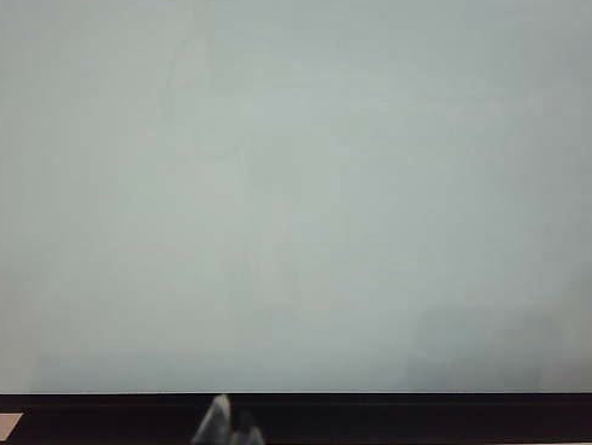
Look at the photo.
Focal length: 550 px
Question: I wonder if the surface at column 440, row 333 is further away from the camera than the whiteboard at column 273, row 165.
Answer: Yes.

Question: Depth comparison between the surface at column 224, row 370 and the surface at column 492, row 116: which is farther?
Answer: surface at column 224, row 370

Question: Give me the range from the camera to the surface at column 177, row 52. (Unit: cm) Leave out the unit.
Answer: 37.2

